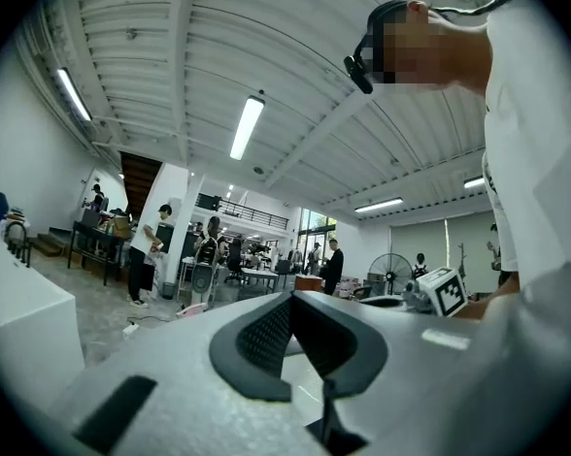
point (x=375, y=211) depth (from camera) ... 406.1 cm
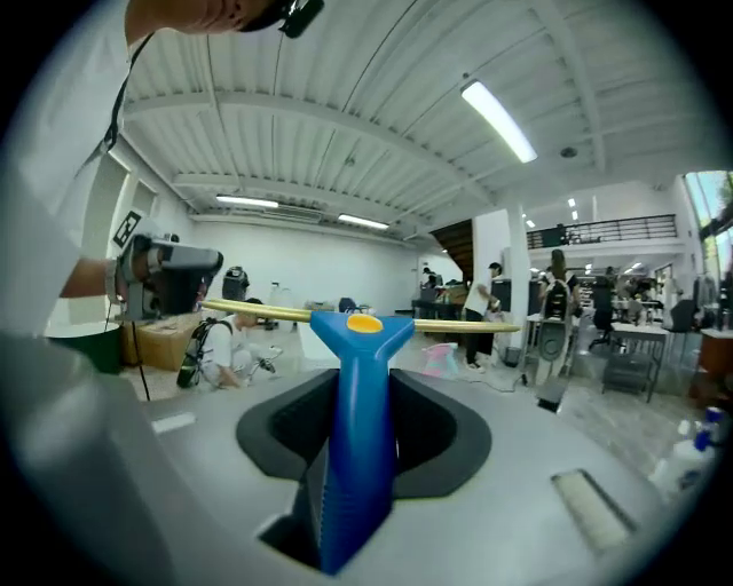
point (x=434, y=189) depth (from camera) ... 277.5 cm
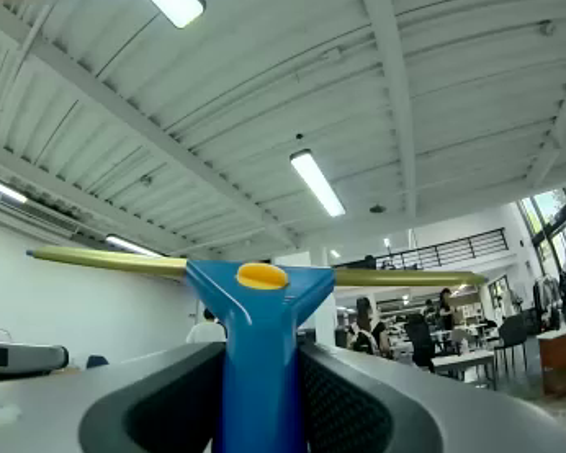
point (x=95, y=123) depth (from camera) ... 180.0 cm
